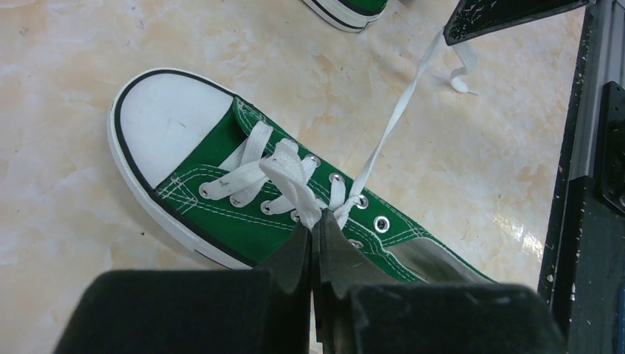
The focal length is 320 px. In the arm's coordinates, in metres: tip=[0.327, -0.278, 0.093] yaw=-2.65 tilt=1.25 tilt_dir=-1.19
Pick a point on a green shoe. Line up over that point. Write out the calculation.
Green shoe: at (226, 182)
Spot straight below the gripper: (281, 242)
Gap right in the picture ≈ -0.042 m
Gap up in the picture ≈ 0.019 m
Picture right, in the arm's axes = (cos(yaw), sin(yaw)) = (cos(-2.65), sin(-2.65)) = (-0.882, -0.472)
Picture up, in the arm's axes = (-sin(yaw), cos(yaw)) = (0.472, -0.882)
Move = gap right × picture right + gap up × picture up = -0.042 × (-0.882, -0.472) + 0.019 × (0.472, -0.882) = (0.046, 0.003) m
Target = tip + move = (0.327, -0.278) + (0.046, 0.003) = (0.373, -0.275) m
Length of the move = √(0.046² + 0.003²) = 0.046 m
Already lined up (within 0.02 m)? 0.046 ≥ 0.02, so no
